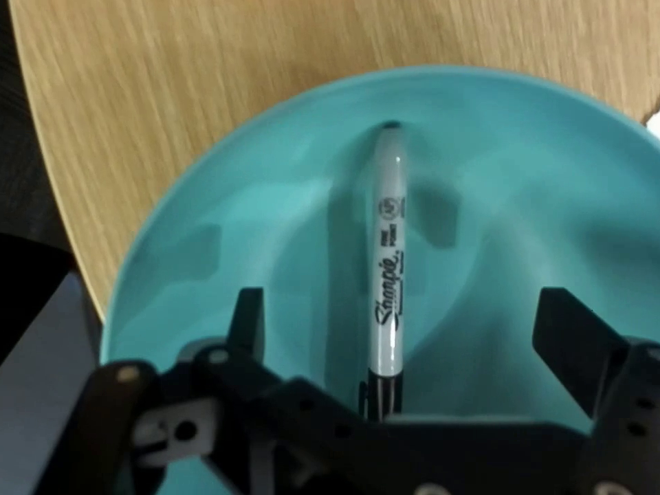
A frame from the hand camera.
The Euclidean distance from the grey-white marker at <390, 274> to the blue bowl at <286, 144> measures 4.8 centimeters.
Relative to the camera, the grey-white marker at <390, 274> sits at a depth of 14.8 centimeters.
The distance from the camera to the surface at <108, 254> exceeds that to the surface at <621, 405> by 9.2 centimeters.
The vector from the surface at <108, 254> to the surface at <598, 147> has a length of 16.3 centimeters.
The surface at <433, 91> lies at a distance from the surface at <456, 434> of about 7.9 centimeters.
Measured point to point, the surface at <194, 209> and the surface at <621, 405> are 9.9 centimeters apart.
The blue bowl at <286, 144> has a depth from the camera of 13.3 centimeters.
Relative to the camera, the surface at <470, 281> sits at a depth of 19.5 centimeters.
